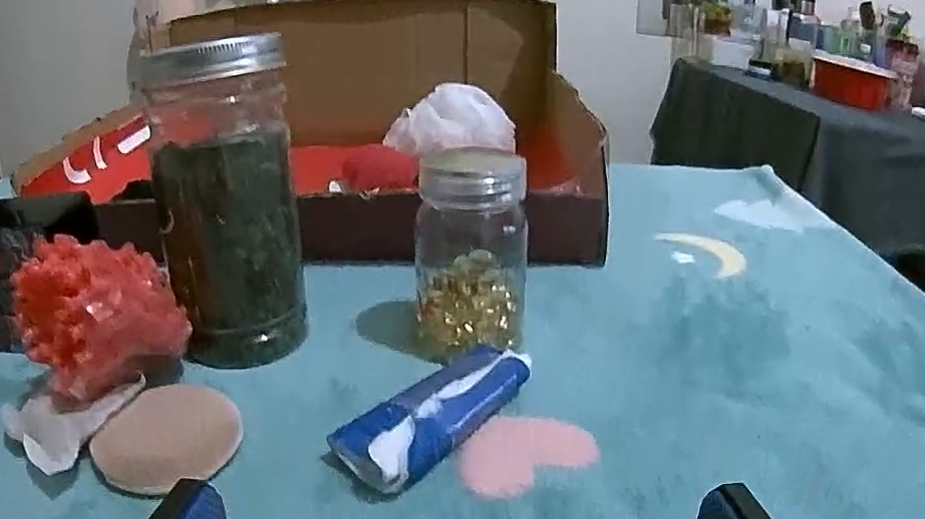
Input: Counting pixel columns from the left edge, does the tall jar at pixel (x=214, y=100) sit in a lower-numbered column than the soft blue-and-white roll?
Output: yes
Input: Told to pick the object farther right in the photo, which should the robot choose: the soft blue-and-white roll or the tall jar?
Output: the soft blue-and-white roll
Input: With a gradient filter shading the lower part of the frame, which of the soft blue-and-white roll or the tall jar receives heavier shading?
Output: the soft blue-and-white roll
